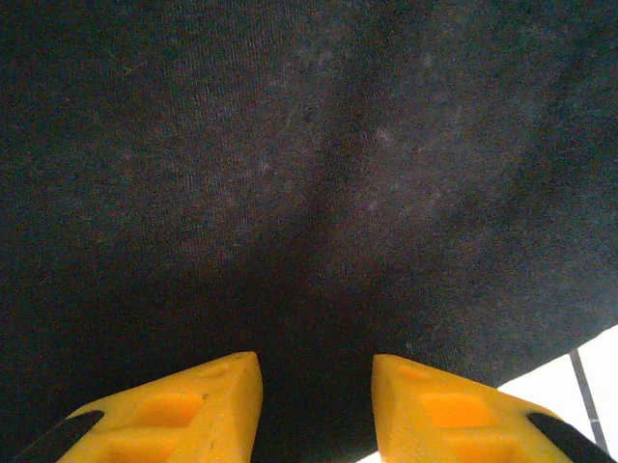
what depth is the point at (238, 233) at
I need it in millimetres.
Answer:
94 mm
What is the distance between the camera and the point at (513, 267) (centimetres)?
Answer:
10.9 cm
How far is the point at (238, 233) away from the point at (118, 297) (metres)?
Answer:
0.031 m
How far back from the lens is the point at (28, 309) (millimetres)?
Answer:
81 mm
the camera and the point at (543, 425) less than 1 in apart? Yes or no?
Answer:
no
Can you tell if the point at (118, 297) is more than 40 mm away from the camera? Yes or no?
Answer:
yes
